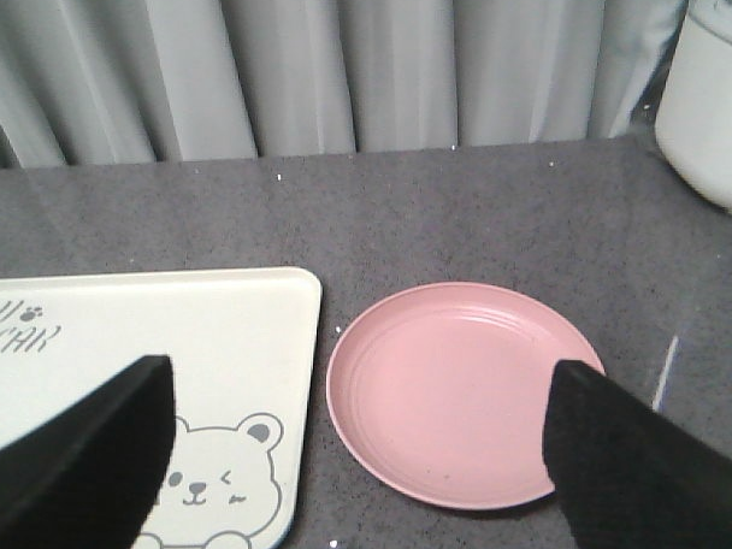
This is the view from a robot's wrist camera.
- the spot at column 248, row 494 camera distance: 40.6 cm
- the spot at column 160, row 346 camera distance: 51.4 cm
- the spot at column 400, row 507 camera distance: 39.4 cm
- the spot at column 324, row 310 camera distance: 53.7 cm
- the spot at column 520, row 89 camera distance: 71.3 cm
